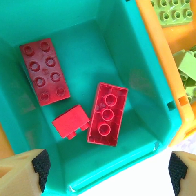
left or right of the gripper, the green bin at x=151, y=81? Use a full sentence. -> To center on the green bin at x=151, y=81, the arm must translate right.
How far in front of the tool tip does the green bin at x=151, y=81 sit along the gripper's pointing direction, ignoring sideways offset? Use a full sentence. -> The gripper's remaining advance to be level with the green bin at x=151, y=81 is 0.052 m.
